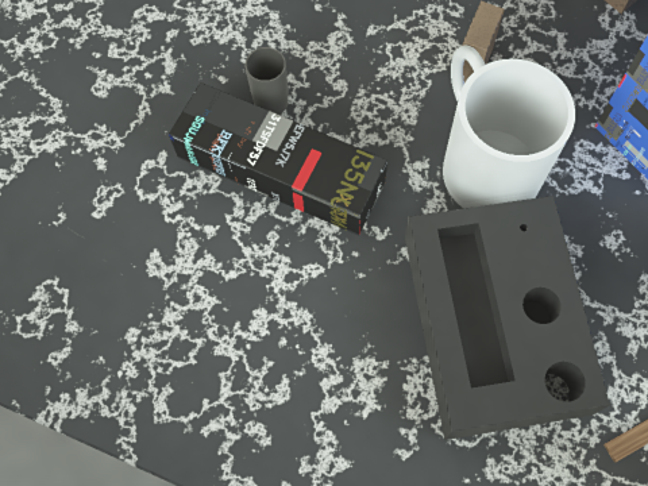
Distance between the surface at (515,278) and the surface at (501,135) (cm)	14.4
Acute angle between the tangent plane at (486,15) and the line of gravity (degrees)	90
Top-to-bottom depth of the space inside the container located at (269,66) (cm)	5.3
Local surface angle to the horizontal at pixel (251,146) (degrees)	0
